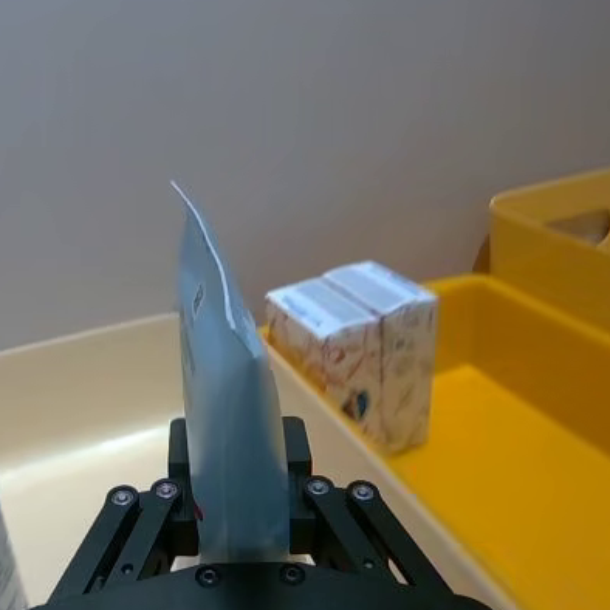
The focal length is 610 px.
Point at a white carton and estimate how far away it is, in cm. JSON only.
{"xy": [401, 304], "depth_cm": 31.4}
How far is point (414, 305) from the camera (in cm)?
31.5
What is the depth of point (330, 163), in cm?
37.8
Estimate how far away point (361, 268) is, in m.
0.357
